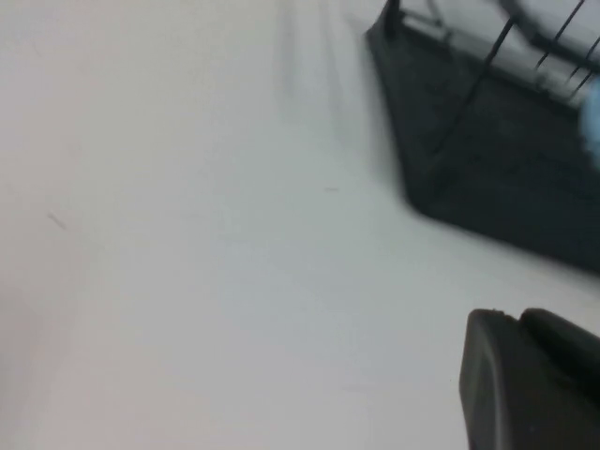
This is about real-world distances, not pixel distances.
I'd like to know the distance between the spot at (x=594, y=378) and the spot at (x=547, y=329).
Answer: Approximately 17 millimetres.
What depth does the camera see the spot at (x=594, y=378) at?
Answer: The depth is 87 millimetres.
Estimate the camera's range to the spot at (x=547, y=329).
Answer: Looks like 103 millimetres.
